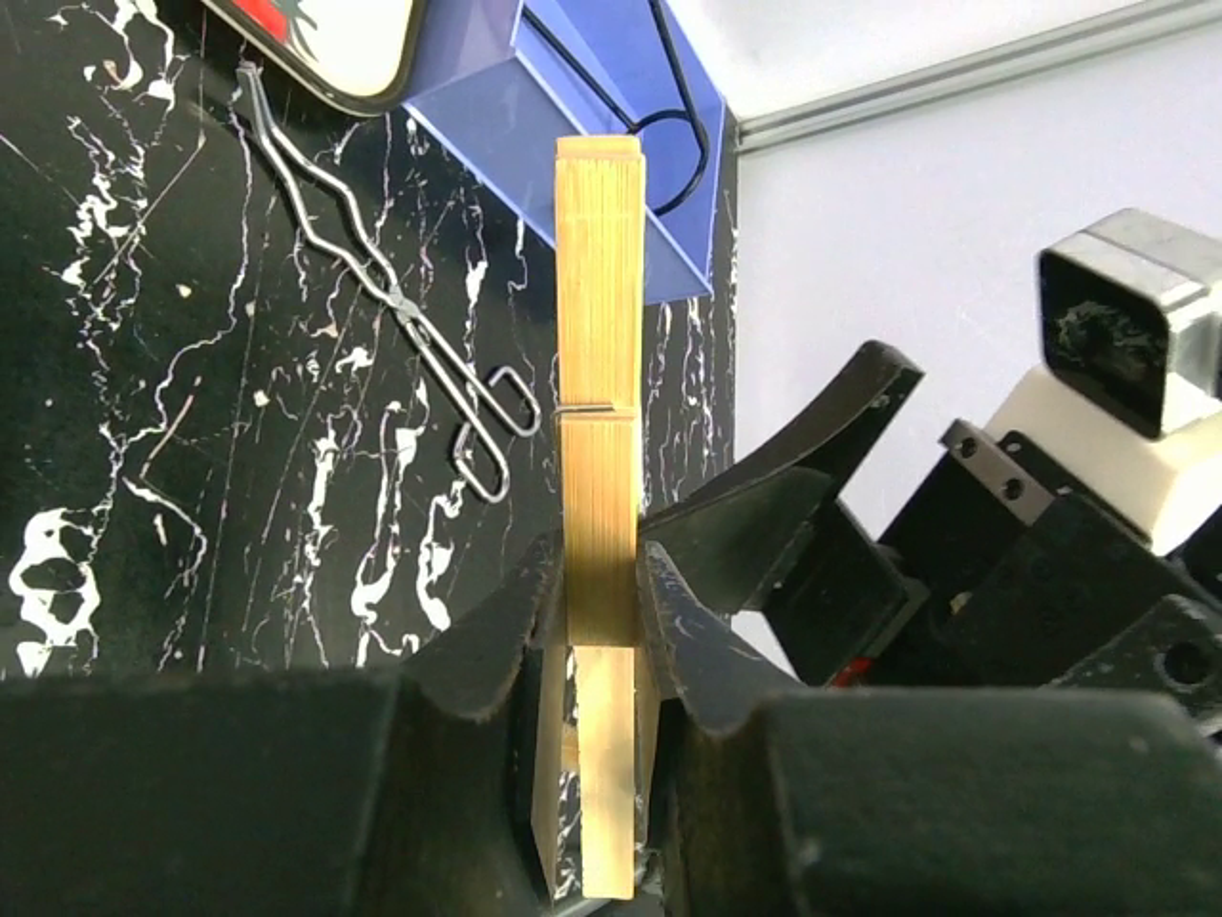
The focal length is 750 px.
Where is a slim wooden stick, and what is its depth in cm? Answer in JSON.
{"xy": [600, 170], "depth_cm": 10.4}
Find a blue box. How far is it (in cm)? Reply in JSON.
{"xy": [493, 90], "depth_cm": 36.0}
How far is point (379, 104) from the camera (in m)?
0.342
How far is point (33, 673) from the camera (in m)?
0.229
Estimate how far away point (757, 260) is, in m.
0.828
